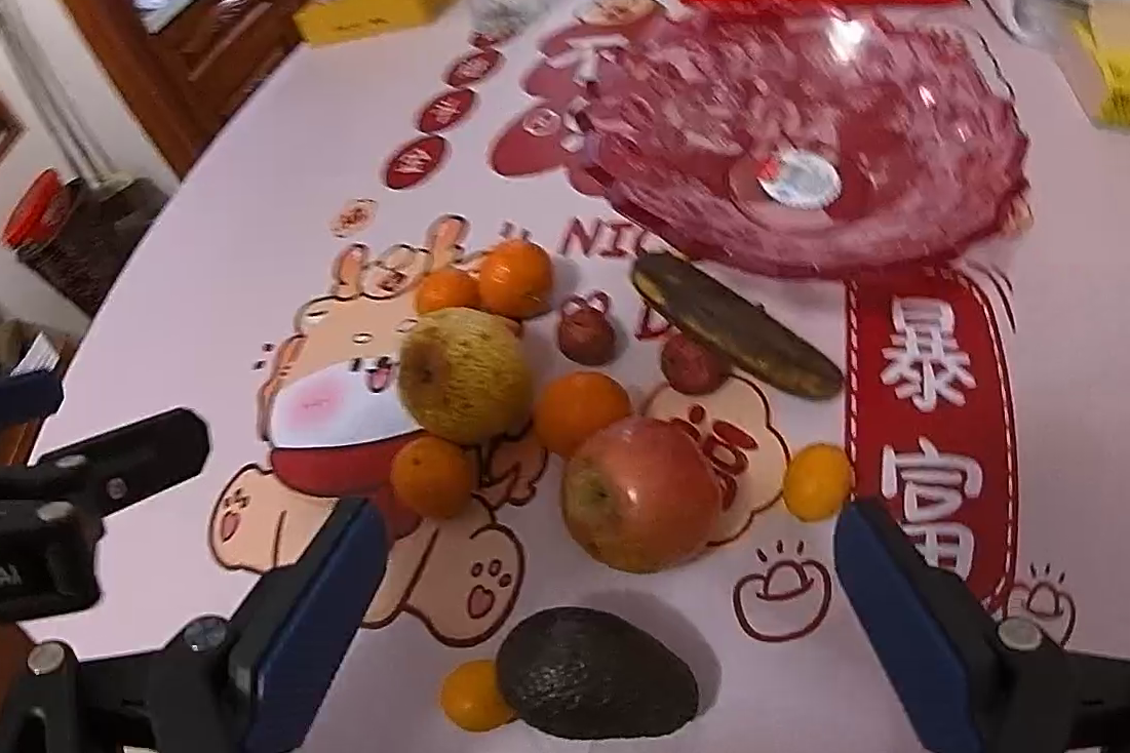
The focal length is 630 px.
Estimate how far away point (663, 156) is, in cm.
39.0
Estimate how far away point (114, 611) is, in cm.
28.5
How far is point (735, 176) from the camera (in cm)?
40.2
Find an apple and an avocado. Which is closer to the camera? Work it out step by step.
Apple: pixel (640, 494), depth ≈ 24.0 cm
Avocado: pixel (598, 671), depth ≈ 20.8 cm
Depths: 20.8 < 24.0
Answer: avocado
